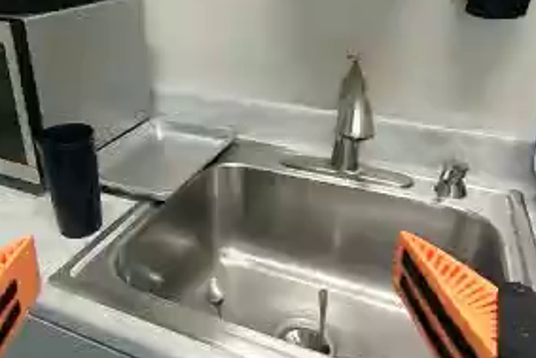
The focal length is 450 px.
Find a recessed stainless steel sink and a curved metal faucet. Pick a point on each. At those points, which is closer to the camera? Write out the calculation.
Recessed stainless steel sink: pixel (197, 241), depth ≈ 86.5 cm
Curved metal faucet: pixel (351, 122), depth ≈ 64.8 cm
Comparison: 64.8 < 86.5
Closer: curved metal faucet
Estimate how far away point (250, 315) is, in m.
0.805
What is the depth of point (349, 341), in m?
0.746
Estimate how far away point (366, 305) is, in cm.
80.3
